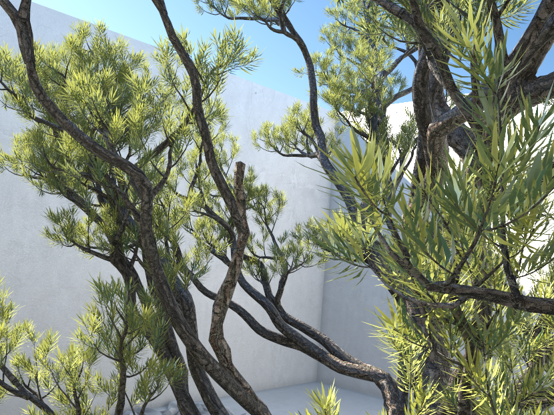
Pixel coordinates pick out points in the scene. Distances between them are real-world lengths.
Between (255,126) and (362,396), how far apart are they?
267cm

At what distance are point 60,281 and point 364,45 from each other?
8.36ft

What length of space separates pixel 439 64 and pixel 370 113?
152 centimetres

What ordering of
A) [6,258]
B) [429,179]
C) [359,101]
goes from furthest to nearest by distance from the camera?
[6,258], [359,101], [429,179]

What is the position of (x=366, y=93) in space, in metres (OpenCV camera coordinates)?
(0.31, -0.39, 2.11)

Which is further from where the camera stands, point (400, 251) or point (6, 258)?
point (6, 258)

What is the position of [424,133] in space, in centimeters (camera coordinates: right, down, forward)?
(32, -16, 134)

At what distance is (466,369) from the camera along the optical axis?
0.45m

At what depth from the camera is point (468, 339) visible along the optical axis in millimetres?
428

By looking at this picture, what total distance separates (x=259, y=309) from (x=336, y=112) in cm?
332

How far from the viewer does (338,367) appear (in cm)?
188

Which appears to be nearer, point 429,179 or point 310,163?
point 429,179

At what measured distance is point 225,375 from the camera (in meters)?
1.05

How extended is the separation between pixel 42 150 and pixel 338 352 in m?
1.12

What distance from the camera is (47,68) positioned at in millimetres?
1525

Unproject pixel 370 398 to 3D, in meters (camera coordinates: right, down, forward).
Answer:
(0.87, 1.77, 5.35)

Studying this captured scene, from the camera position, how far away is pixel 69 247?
3.96 metres

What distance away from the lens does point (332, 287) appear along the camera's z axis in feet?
19.5

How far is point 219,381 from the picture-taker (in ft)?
3.43

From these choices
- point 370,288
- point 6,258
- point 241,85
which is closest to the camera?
point 6,258

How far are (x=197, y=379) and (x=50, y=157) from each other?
61 centimetres

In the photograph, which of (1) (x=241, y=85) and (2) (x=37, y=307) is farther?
(1) (x=241, y=85)

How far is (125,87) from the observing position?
1.35 metres
